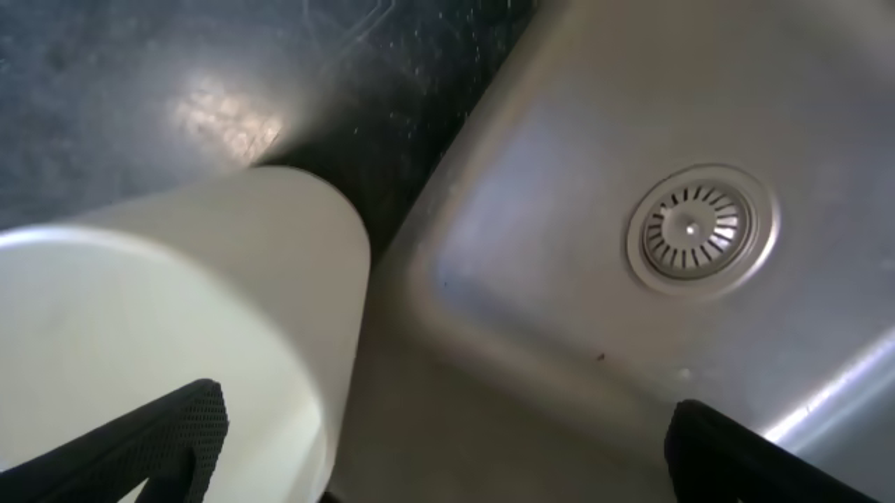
The end effector points straight at the drain at (704, 222) after shifting 3.4 inches to the right and 0.5 inches up.
Counting only the direction the gripper points, the drain at (704, 222) is ahead of the jaw tips by 2.9 inches.
